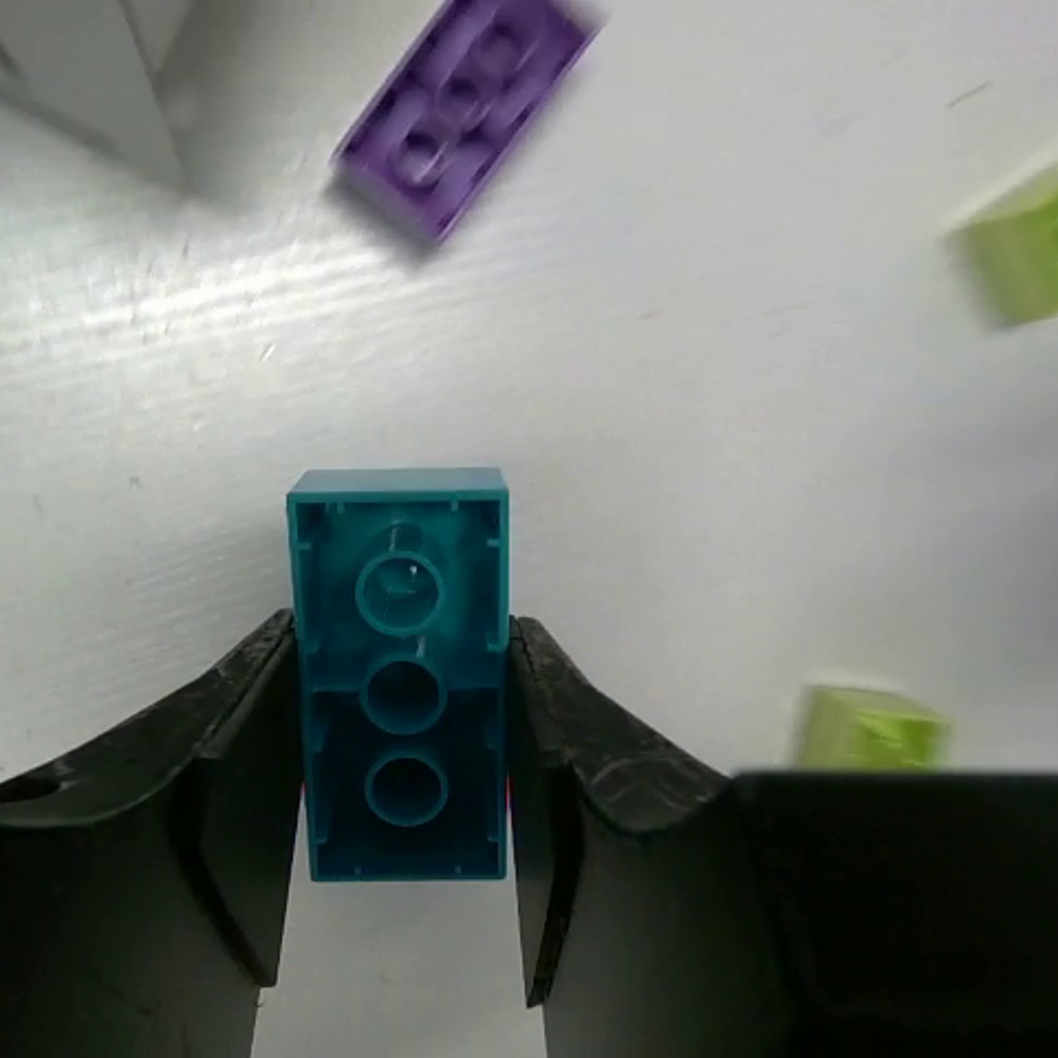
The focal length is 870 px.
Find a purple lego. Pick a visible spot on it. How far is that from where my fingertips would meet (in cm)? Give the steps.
Where the fingertips would meet: at (408, 635), depth ≈ 14.9 cm
Purple lego: at (488, 60), depth ≈ 19.8 cm
Ahead = object depth - fingertip depth = 19.8 - 14.9 = 4.9 cm
Right of the fingertips ≈ 1.6 cm
Down from the fingertips ≈ -12.7 cm
Total distance = √(ahead² + right² + down²) = √(4.9² + 1.6² + (-12.7)²) = 13.7 cm
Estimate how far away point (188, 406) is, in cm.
21.7
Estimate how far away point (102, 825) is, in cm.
5.8
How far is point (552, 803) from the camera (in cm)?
8.2
